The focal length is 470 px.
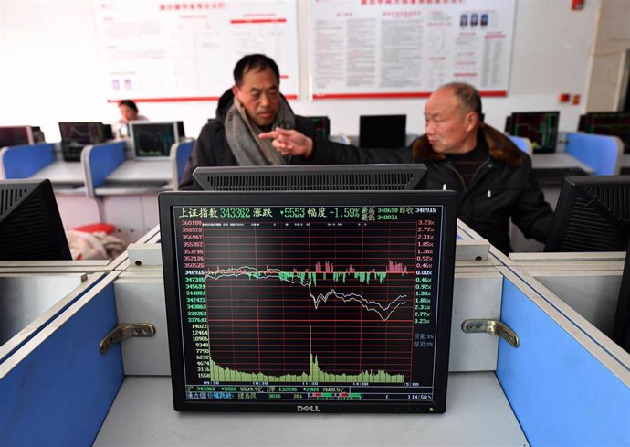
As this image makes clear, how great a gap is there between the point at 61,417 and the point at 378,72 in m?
4.48

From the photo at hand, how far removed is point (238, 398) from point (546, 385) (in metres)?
0.46

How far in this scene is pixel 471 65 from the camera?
181 inches

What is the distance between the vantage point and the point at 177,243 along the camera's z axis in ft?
2.23

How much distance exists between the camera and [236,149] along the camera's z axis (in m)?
1.98

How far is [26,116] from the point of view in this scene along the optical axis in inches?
191

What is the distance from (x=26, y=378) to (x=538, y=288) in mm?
732

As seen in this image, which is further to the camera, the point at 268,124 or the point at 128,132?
the point at 128,132

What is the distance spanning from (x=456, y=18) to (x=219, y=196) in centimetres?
453

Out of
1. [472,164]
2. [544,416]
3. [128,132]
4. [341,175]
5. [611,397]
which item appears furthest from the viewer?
[128,132]

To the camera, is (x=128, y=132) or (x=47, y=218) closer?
(x=47, y=218)

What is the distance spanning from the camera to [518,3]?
4426 millimetres

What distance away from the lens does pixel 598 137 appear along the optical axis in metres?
3.07

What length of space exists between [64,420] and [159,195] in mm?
338

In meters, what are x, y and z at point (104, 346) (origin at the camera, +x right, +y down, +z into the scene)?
(-0.35, 0.20, 0.77)

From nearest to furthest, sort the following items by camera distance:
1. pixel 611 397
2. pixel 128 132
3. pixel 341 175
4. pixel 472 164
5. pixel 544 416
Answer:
pixel 611 397 < pixel 544 416 < pixel 341 175 < pixel 472 164 < pixel 128 132

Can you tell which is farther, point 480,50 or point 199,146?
point 480,50

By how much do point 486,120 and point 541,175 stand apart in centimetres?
179

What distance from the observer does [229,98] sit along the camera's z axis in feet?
7.24

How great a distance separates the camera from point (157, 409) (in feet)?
2.55

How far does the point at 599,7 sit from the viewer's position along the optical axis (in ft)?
14.3

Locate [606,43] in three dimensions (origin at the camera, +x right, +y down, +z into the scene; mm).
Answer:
(2752, -1697, 4391)

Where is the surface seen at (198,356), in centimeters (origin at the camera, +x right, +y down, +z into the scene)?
(-18, 21, 73)
